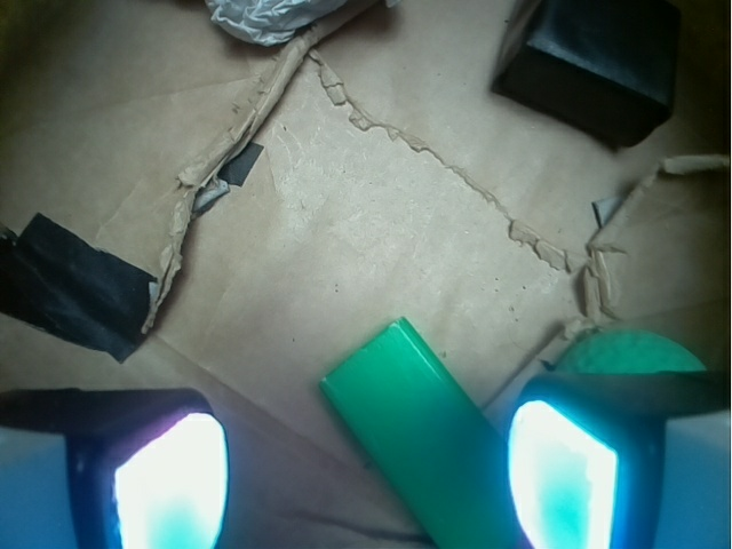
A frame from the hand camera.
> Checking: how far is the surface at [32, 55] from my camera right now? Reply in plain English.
The surface at [32, 55] is at a depth of 10.6cm.
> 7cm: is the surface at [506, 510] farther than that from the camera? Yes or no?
Yes
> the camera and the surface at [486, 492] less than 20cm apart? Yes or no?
Yes
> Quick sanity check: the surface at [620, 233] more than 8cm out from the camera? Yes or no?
Yes
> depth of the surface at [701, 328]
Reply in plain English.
The camera sees the surface at [701, 328] at a depth of 10.9cm.
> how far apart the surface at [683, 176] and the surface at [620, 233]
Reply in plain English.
The real-world distance between the surface at [683, 176] and the surface at [620, 233] is approximately 2.7cm.
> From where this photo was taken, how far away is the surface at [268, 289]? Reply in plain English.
From the viewpoint of this photo, the surface at [268, 289] is 11.0cm away.
